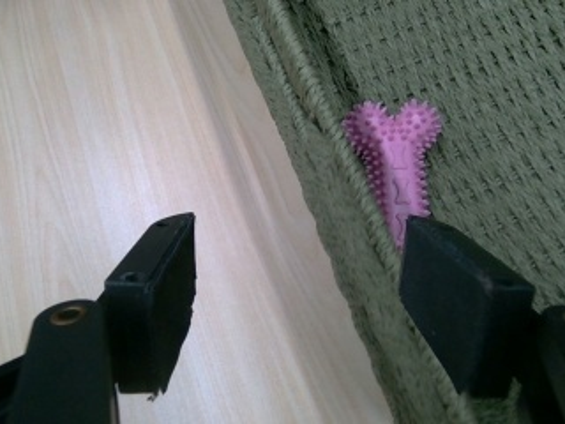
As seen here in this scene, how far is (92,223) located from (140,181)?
44 millimetres

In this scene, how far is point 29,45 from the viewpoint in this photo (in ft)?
0.98

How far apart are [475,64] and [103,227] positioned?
0.28 m

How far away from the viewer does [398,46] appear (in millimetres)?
273

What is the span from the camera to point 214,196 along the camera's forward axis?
0.26 metres

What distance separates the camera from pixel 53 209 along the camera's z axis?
0.866 ft

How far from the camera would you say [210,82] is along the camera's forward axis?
0.28 m

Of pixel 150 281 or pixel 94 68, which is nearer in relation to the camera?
pixel 150 281

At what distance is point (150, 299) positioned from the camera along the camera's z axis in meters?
0.07

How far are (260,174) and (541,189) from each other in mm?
176

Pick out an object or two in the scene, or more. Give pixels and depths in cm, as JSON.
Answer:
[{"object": "pink spiky bone-shaped rubber toy", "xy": [398, 166], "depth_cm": 22.4}]

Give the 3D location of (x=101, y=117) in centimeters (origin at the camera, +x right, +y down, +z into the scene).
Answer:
(-13.5, -7.1, 27.8)

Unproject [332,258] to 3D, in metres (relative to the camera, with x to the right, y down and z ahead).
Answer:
(0.031, 0.029, 0.240)

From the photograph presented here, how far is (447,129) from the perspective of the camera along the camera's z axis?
0.26 m

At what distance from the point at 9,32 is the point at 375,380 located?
14.96 inches

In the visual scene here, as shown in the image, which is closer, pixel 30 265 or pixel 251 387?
pixel 251 387

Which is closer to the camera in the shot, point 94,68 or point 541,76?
point 541,76

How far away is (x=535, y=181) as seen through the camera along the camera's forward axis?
247 mm
